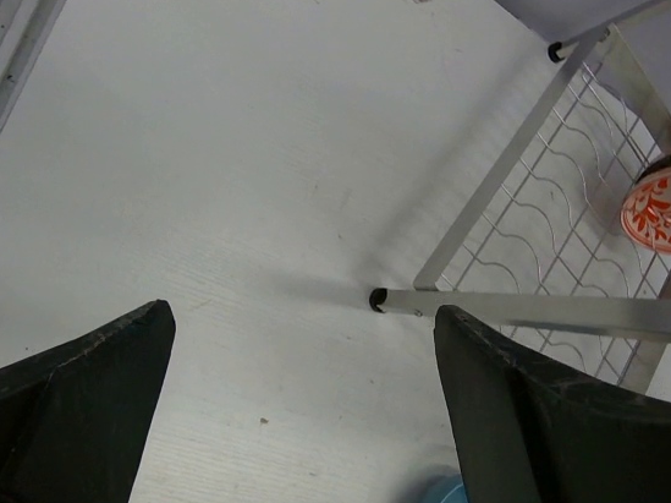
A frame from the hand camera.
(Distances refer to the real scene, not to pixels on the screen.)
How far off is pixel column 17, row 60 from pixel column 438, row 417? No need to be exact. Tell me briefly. Close to 46 cm.
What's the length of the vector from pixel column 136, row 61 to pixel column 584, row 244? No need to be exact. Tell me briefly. Straight line: 50 cm.
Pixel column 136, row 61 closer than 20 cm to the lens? no
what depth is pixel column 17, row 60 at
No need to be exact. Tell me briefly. 33 cm from the camera.
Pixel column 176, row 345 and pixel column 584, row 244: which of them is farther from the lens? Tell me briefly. Probably pixel column 584, row 244.
